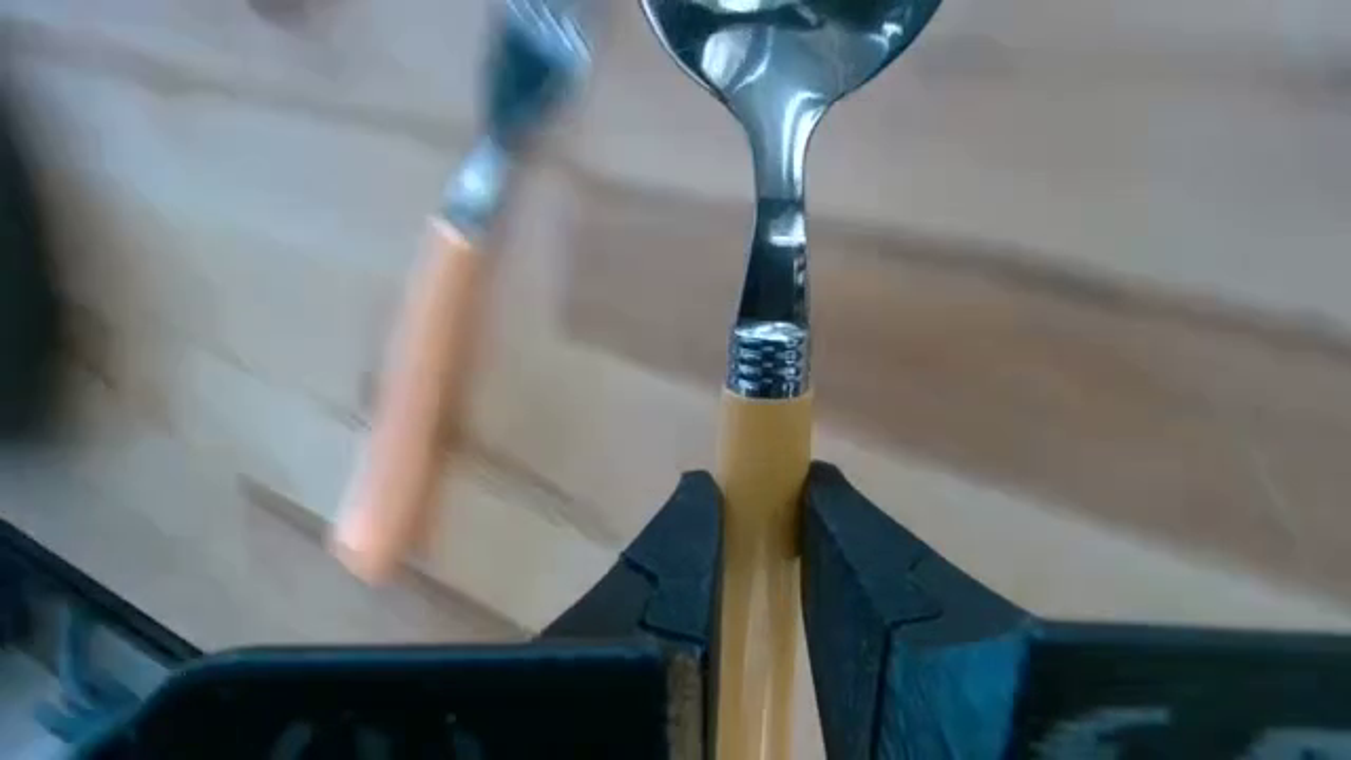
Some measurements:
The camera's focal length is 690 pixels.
Is the tan handle @ (x=391, y=492)'s width under 2 inches? (Y/N)
Answer:
Y.
Depth comparison between the spoon @ (x=782, y=55) and the tan handle @ (x=391, y=492): which is farther?
Answer:
The tan handle.
